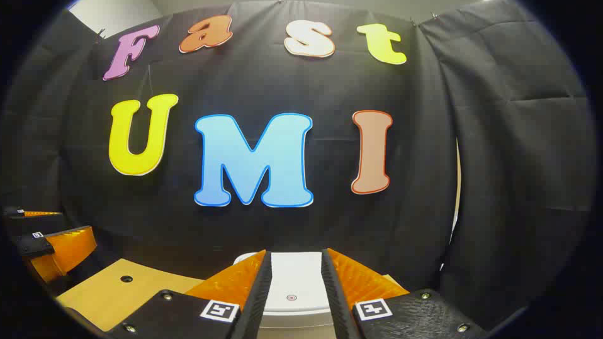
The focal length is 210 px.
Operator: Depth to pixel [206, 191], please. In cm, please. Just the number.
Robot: 52.7
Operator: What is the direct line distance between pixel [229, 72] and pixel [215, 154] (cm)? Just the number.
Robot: 30.6
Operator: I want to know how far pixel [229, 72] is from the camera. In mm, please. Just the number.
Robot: 543
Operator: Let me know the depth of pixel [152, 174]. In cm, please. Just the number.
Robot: 50.4
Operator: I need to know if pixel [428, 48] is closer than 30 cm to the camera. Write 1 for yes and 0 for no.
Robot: 0
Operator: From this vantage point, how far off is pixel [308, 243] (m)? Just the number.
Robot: 0.594
